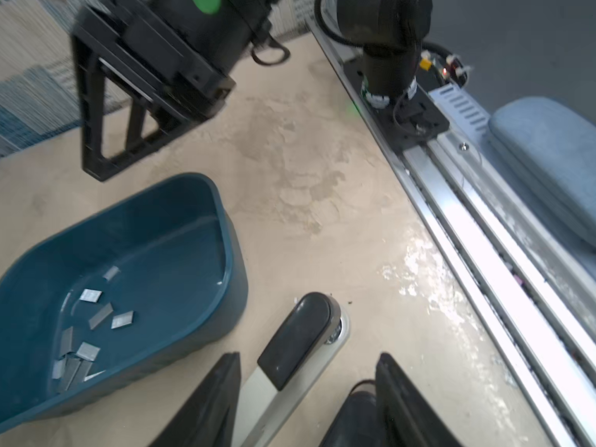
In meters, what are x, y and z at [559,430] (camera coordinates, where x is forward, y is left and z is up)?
(0.167, -0.170, -0.126)

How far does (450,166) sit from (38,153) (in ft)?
2.446

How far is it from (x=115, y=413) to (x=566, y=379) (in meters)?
0.364

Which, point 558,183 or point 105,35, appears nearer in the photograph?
point 105,35

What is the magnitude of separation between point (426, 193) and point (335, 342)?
0.566 feet

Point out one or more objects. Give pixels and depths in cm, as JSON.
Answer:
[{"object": "stapler", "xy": [298, 336], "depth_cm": 18.1}, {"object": "counter", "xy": [350, 219], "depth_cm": 28.1}]

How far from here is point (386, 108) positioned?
1.079 ft

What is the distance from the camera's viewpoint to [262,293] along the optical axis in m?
0.264

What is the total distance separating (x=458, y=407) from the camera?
18.4cm

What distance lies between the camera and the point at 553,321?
0.196 m

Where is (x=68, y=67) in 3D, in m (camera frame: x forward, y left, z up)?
(0.524, 0.455, 0.290)

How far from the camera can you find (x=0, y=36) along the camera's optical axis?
1.527ft

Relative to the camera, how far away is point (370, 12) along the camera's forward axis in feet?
0.798

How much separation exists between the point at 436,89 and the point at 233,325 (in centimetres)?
36.2

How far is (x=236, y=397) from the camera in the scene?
9.1cm

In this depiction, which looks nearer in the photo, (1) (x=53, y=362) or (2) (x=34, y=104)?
(1) (x=53, y=362)

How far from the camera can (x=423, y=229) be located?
254 millimetres

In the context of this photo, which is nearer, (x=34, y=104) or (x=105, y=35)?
(x=105, y=35)
